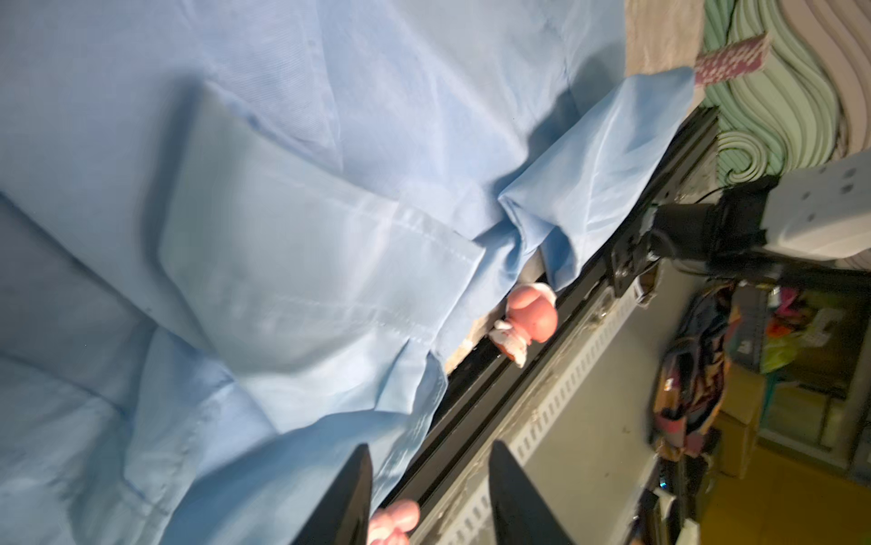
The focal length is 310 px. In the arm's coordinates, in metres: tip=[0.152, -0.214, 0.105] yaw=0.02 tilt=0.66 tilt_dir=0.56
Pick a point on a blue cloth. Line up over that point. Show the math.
Blue cloth: at (310, 209)
Spot straight below the gripper: (348, 374)
Offset right in the image ~ -0.017 m
Offset up in the image ~ 0.073 m
Image right, in the arm's axes = (cos(yaw), sin(yaw)) = (cos(0.02), sin(0.02)) = (1.000, 0.020)
Image up, in the arm's axes = (-sin(yaw), cos(yaw)) = (-0.020, 1.000)
Move = offset right * image right + offset up * image up = -0.017 * (1.000, 0.020) + 0.073 * (-0.020, 1.000) = (-0.018, 0.073) m
New position = tip + move = (0.152, -0.214) + (-0.018, 0.073) = (0.134, -0.141) m
Distance to move = sqrt((-0.018)**2 + 0.073**2) = 0.075 m
Lined up already (within 0.02 m)? 0.075 >= 0.02, so no
